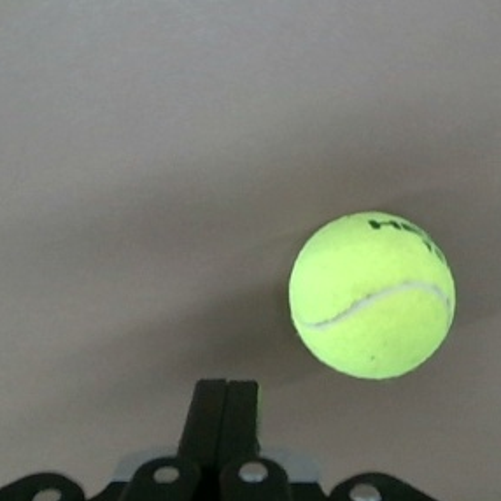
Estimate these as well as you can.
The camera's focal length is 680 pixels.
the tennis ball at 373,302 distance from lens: 25 centimeters.
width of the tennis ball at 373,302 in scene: 6 centimeters.
